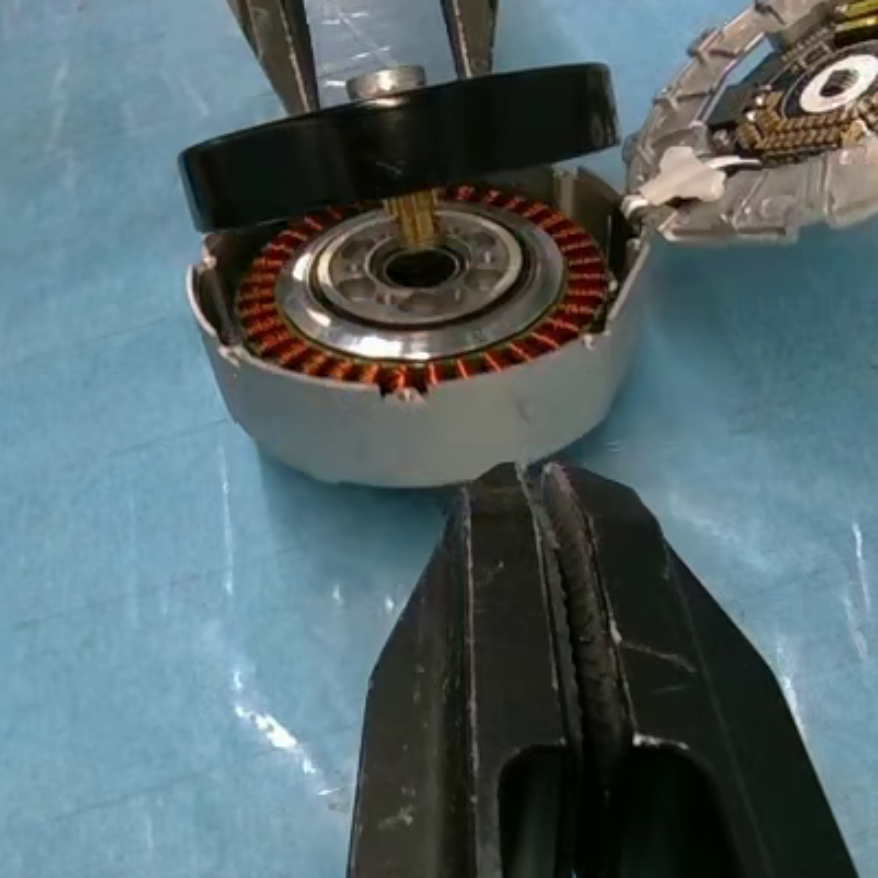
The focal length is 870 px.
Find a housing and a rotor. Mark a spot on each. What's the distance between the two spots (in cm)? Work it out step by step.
Housing: pixel (417, 331), depth: about 15.8 cm
Rotor: pixel (397, 130), depth: about 12.4 cm
Gap across the image: about 2.6 cm
Depth gap = 15.8 - 12.4 = 3.4 cm
Distance = sqrt(gap across the image^2 + depth gap^2) = sqrt(2.6^2 + 3.4^2) = 4.3 cm
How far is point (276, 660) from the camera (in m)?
0.167
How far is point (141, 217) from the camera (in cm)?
23.4
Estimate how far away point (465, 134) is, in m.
0.126
